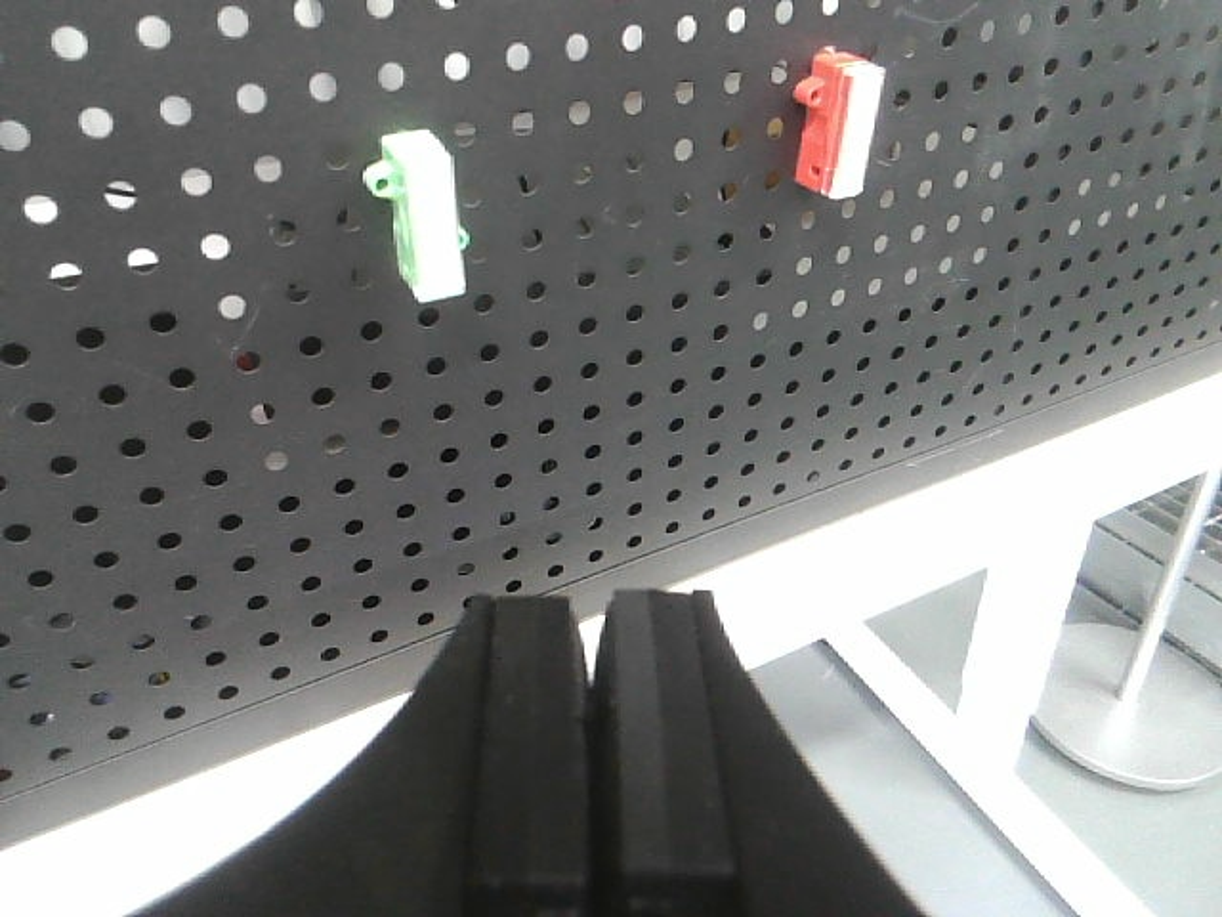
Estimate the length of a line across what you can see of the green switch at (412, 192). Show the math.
True size ≈ 4.1 cm
Endpoints: (401, 131), (434, 301)
Apparent size = sqrt((434 - 401)^2 + (301 - 131)^2) = 173 px
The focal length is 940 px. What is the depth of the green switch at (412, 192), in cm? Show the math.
Distance = focal length * true size / apparent size = 940 * 4.1 / 173 = 22.3 cm
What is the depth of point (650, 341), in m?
0.291
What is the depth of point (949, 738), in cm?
124.7
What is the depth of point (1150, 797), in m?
1.190
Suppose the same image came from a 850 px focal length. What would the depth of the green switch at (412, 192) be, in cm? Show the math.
Distance = focal length * true size / apparent size = 850 * 4.1 / 173 = 20.1 cm
